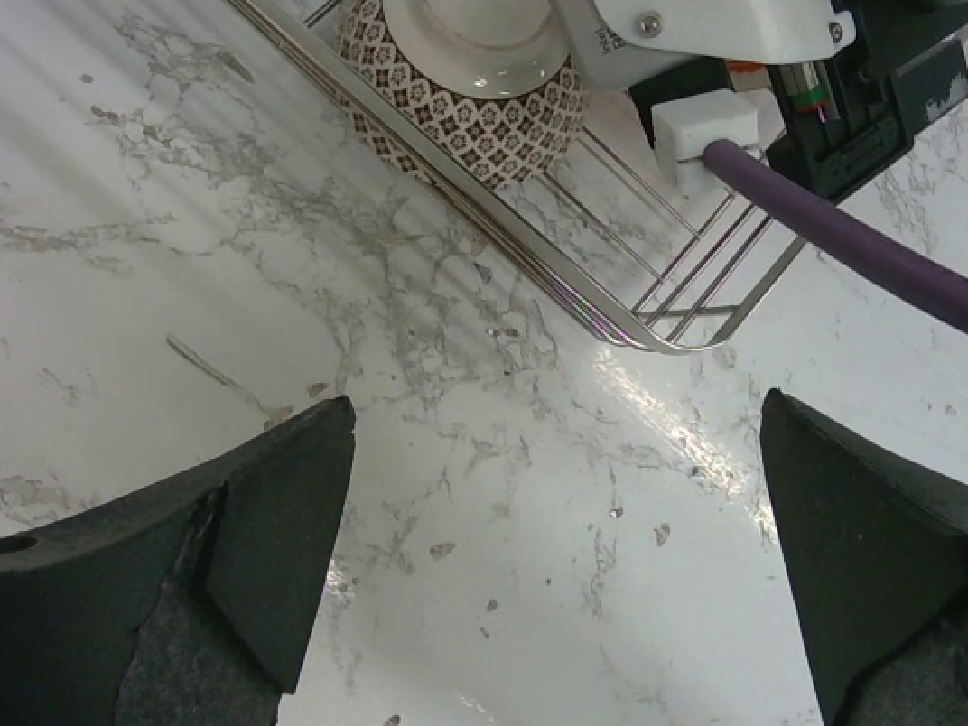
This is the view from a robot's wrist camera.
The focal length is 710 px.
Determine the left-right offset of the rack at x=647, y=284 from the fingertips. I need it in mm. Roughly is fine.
right by 44
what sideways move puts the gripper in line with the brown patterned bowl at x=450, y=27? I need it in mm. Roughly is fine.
left by 39
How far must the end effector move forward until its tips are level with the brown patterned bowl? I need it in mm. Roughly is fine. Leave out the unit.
167
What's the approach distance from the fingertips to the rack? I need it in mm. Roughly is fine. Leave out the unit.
160
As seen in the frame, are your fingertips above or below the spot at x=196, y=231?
below
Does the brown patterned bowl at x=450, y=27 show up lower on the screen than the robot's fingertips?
no
